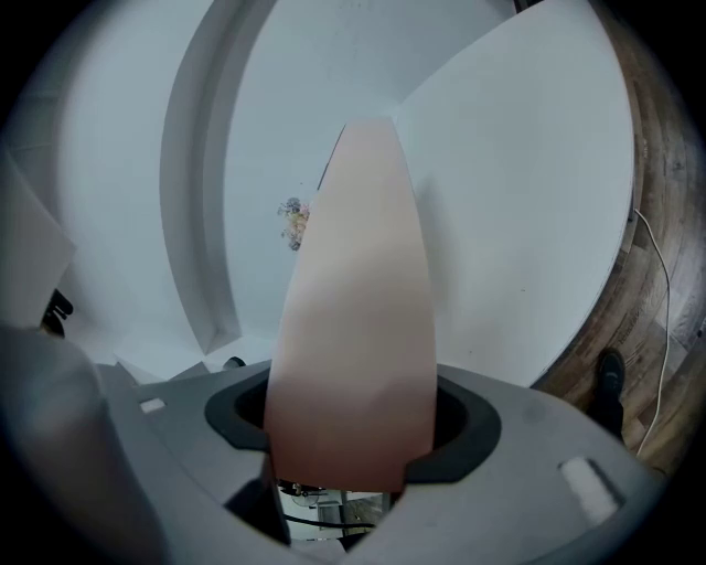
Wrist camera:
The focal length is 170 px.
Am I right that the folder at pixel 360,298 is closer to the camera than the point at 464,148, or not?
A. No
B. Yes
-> B
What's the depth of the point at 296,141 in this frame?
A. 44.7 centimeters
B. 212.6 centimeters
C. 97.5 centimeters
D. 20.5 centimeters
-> A
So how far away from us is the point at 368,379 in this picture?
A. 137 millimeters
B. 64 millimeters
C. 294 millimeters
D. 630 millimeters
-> B
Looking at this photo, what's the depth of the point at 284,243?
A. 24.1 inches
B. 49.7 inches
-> A
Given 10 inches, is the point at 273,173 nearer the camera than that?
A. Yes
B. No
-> B
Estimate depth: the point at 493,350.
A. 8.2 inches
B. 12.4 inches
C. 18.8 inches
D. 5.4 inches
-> D
